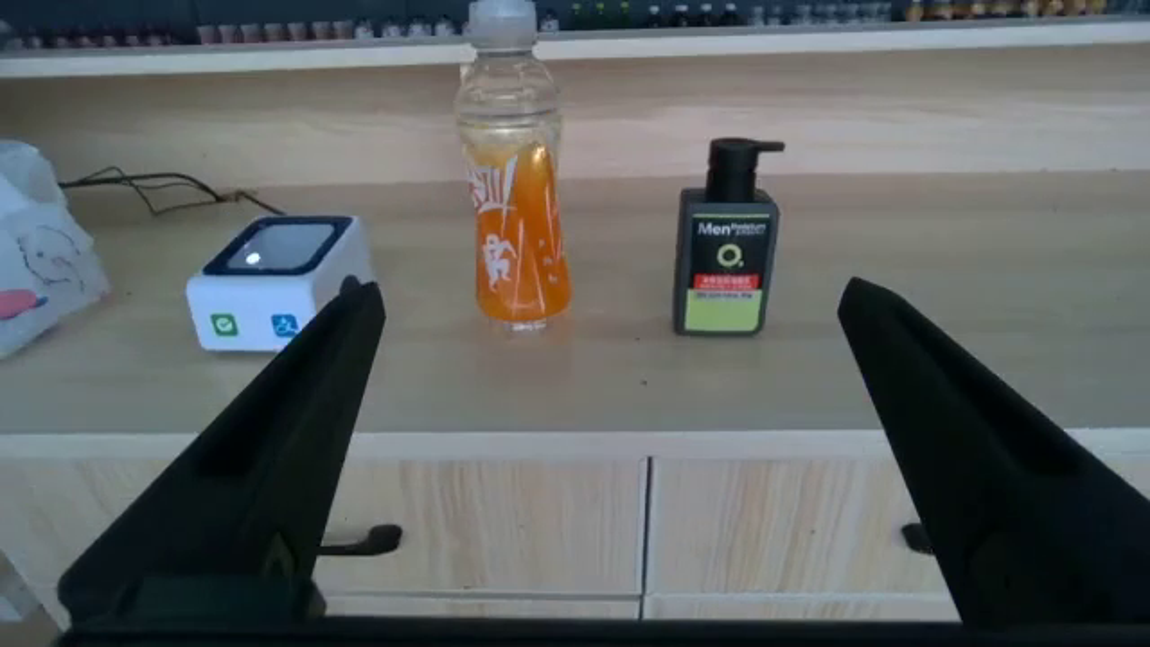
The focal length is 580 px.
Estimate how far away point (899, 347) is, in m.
0.101
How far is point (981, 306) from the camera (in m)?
0.423
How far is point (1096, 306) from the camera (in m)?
0.418
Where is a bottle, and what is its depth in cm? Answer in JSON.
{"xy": [728, 212], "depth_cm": 34.2}
